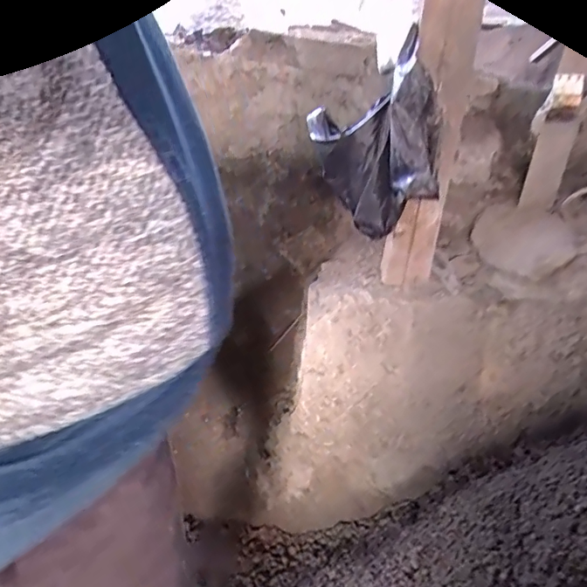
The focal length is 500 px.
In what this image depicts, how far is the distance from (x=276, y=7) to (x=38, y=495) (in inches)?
57.54

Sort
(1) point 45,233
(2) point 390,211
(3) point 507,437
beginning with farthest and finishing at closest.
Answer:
1. (3) point 507,437
2. (2) point 390,211
3. (1) point 45,233

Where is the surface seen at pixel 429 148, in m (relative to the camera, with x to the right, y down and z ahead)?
(0.234, -0.251, 0.859)

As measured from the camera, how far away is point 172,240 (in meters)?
0.160

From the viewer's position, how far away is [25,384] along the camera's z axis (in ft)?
0.495

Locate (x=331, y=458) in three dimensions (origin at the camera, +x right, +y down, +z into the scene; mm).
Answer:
(83, 358, 1083)

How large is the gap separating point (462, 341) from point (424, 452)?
26.0cm

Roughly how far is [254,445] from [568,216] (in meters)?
0.853

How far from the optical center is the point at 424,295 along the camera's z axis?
1.038 m

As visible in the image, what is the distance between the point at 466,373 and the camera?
1.017 m

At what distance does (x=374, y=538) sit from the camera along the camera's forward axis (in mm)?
1060

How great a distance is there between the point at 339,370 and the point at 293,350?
24.2 centimetres

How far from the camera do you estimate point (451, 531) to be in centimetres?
93.4

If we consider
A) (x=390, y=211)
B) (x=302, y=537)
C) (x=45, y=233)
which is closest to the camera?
(x=45, y=233)

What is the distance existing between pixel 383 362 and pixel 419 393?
0.098 metres

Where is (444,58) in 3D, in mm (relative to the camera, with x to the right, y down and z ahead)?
(265, -414, 876)

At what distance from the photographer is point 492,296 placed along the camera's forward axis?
1028 millimetres

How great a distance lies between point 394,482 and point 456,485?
5.17 inches

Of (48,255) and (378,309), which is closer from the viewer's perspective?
(48,255)

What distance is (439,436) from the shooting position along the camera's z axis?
106.6 cm

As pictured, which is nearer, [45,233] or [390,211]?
[45,233]

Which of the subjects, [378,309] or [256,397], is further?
[256,397]

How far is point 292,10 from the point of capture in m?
1.321
